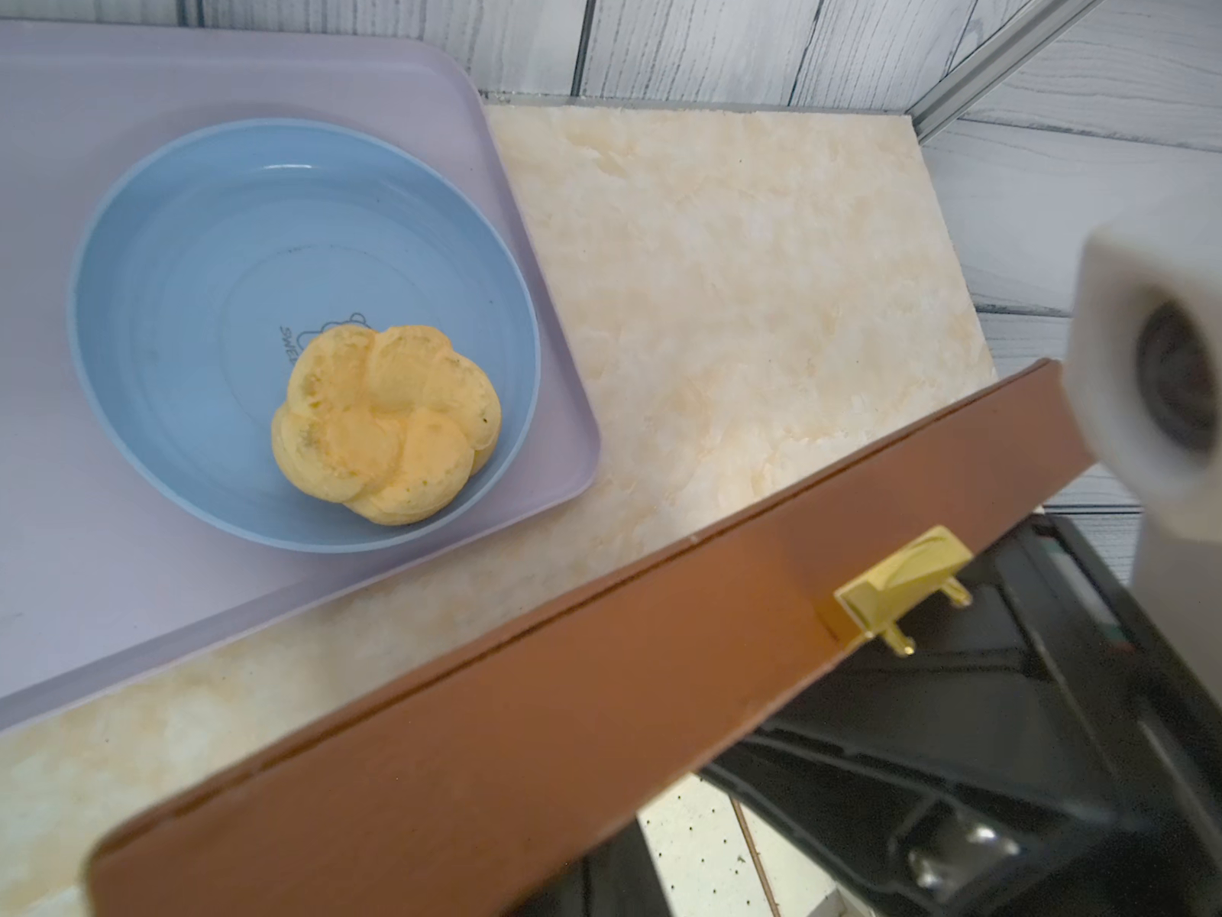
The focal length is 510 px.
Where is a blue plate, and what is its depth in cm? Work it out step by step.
Position in the image: (276, 231)
Opposite edges: (217, 525), (393, 148)
Apparent size = sqrt((393 - 217)^2 + (525 - 148)^2) = 416 px
Real size: about 19.1 cm
Distance = focal length * real size / apparent size = 510 * 19.1 / 416 = 23.4 cm
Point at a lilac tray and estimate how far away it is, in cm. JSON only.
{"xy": [17, 578], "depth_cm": 20.0}
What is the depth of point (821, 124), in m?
0.465
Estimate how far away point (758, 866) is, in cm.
25.0
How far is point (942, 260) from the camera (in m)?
0.516
